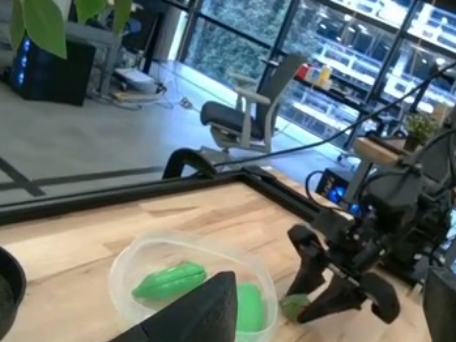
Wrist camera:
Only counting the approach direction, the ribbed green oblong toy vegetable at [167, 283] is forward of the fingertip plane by 30 cm.
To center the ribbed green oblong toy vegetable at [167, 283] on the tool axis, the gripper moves 14 cm left and 17 cm down.
